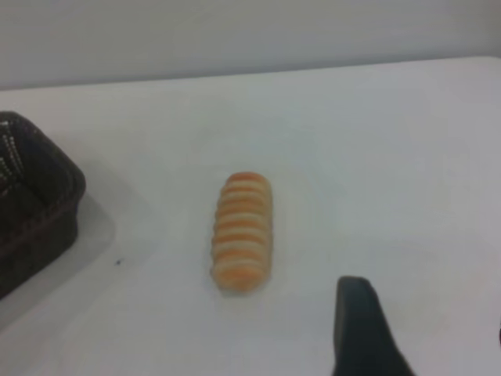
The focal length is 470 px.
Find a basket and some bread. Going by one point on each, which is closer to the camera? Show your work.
Basket: pixel (42, 184), depth ≈ 55.7 cm
Bread: pixel (243, 240), depth ≈ 48.7 cm
Compare the depths: 48.7 < 55.7
Closer to the camera: bread
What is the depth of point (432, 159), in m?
0.582
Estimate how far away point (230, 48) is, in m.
0.731
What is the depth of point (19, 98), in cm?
75.6
